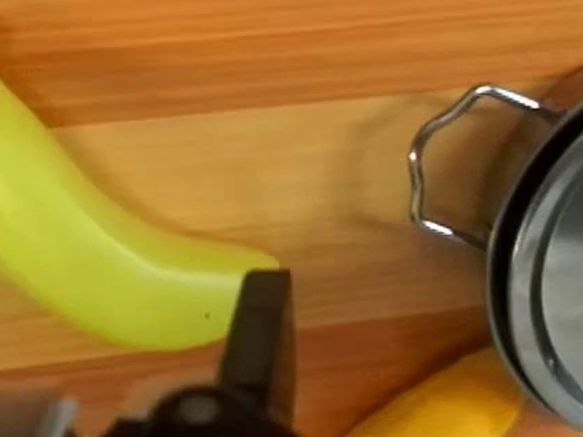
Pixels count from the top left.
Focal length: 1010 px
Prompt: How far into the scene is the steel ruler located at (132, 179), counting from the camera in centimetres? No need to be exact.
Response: This image doesn't seem to have a steel ruler in it.

Prompt: Does the photo show a yellow banana toy?
Response: Yes.

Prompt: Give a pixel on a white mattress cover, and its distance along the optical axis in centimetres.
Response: I don't see any white mattress cover in this image.

